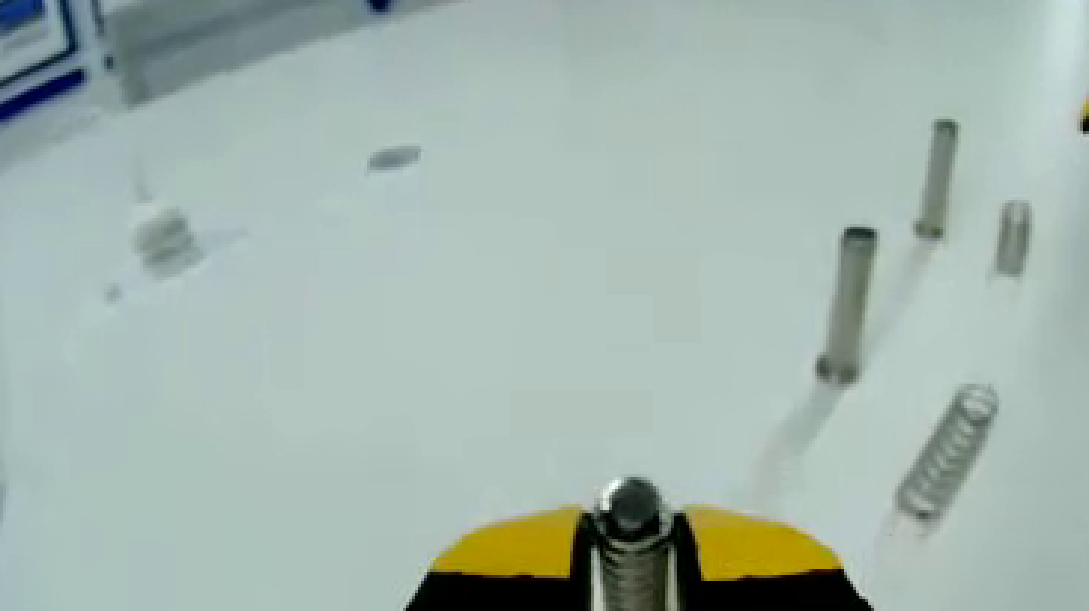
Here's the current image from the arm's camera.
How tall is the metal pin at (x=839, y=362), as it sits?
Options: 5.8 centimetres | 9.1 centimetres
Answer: 5.8 centimetres
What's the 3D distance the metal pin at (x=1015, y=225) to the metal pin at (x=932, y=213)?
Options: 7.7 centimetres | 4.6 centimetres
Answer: 4.6 centimetres
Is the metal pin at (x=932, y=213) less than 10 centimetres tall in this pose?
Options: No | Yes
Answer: Yes
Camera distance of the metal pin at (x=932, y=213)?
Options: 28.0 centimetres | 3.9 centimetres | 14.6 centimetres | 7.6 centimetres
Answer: 28.0 centimetres
